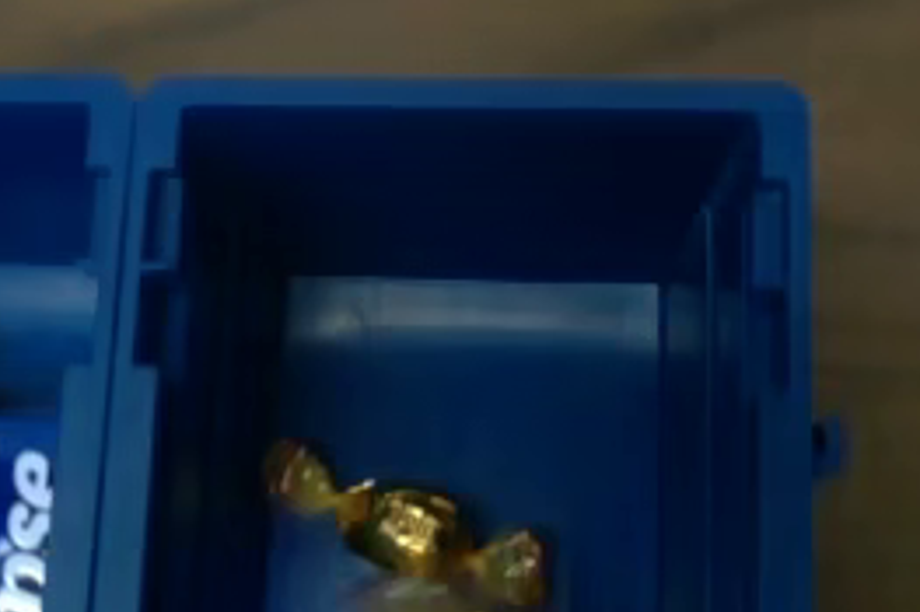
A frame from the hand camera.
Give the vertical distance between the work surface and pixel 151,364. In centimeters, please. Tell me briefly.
Measured up from the work surface, pixel 151,364 is at 7.9cm.

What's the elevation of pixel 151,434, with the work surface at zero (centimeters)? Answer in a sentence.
Relative to the work surface, the height of pixel 151,434 is 8.4cm.

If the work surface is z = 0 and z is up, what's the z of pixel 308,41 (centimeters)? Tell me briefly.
Pixel 308,41 is 0.0cm above the work surface.

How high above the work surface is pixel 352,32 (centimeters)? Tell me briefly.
Pixel 352,32 is 0.0cm above the work surface.

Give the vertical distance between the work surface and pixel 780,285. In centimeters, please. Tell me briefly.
Pixel 780,285 is 8.6cm above the work surface.

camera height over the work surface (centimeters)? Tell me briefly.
The camera is 24.3cm above the work surface.

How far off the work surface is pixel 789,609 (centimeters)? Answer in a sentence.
Relative to the work surface, the height of pixel 789,609 is 8.6cm.

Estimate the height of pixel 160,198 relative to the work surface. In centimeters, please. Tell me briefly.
Measured up from the work surface, pixel 160,198 is at 8.1cm.

